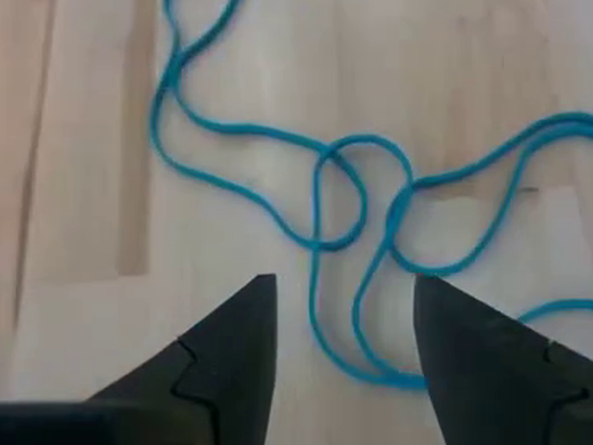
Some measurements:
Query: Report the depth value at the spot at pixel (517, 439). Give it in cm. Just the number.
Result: 6.7
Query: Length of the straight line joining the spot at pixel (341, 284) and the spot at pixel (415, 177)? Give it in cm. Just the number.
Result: 4.0
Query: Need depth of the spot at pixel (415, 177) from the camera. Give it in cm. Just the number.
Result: 15.8
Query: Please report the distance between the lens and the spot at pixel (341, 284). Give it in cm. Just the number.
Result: 15.2
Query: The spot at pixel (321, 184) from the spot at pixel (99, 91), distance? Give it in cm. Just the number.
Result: 9.1
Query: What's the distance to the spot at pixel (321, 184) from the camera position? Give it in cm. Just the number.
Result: 16.2
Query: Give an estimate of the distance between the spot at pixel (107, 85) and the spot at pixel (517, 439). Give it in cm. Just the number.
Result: 17.5
